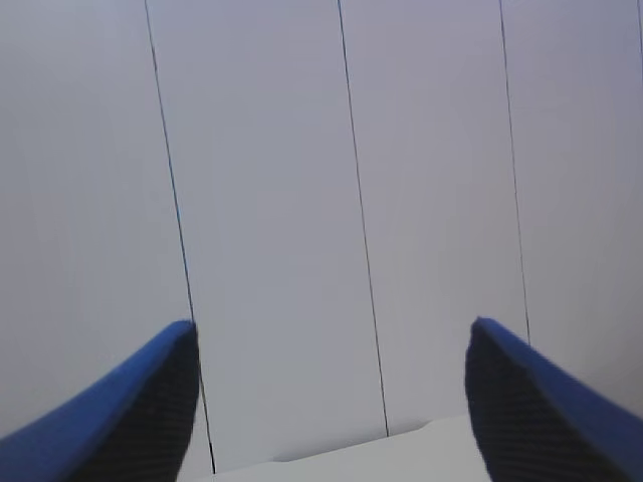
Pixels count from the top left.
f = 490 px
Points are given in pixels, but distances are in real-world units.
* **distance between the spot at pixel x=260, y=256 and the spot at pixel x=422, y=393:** 0.518 meters
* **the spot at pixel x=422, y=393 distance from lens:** 1.192 meters
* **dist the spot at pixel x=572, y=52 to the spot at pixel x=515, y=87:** 0.176 meters
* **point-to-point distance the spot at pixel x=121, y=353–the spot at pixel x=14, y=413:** 0.224 meters
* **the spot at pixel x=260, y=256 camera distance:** 1.065 meters
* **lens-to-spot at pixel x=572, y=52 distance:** 1.213 meters
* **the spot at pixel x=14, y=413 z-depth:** 0.975 meters
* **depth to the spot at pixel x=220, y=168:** 1.026 meters
